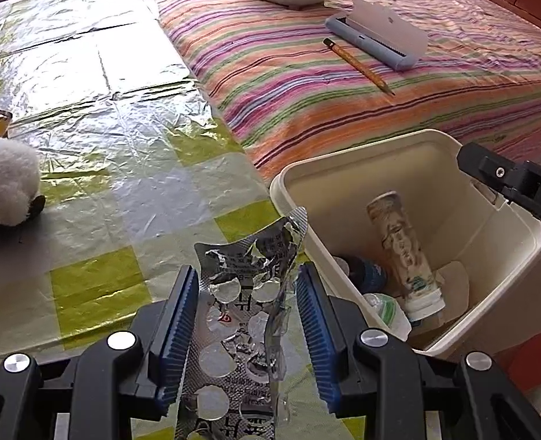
Query: Which of point (408, 73) or point (7, 148) is the shorter distance from the camera? Use a full sentence.
Result: Comparing point (408, 73) and point (7, 148), the smaller distance from the camera belongs to point (7, 148).
Query: If you stretched a string from point (7, 148) straight to point (408, 73), how long would it be? Use a full sentence.
Result: From point (7, 148) to point (408, 73) it is 46.3 cm.
Query: I'd like the distance from the camera to point (491, 400). Use a full sentence.
Result: The depth of point (491, 400) is 5.8 cm.
Query: From the viewpoint of this shot, is point (282, 16) under 72 cm away? Reply YES or NO.
Result: YES
Query: Tell which is farther away: point (470, 81) or point (246, 261). Use a full sentence.
Result: Of the pair point (470, 81) and point (246, 261), the one farther out is point (470, 81).
Query: What's the z-distance of point (52, 69) from the camera? Use a full sentence.
Result: From the viewpoint of this photo, point (52, 69) is 35.4 cm away.
Query: Using depth, how far is point (470, 81) from point (491, 400)? Use a full sentence.
Result: Taking depth into account, point (470, 81) and point (491, 400) are 54.5 cm apart.
